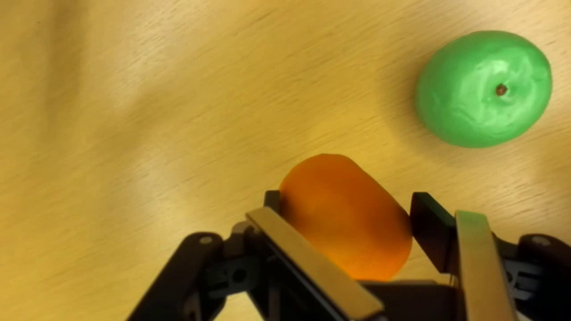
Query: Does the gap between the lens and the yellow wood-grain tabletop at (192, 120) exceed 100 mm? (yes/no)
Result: Yes
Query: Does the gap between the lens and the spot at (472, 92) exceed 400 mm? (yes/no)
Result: No
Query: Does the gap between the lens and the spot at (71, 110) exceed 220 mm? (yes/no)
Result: Yes
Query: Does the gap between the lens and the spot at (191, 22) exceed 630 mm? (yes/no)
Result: No
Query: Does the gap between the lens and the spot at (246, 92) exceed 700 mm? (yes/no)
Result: No
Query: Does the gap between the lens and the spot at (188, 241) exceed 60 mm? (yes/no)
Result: Yes
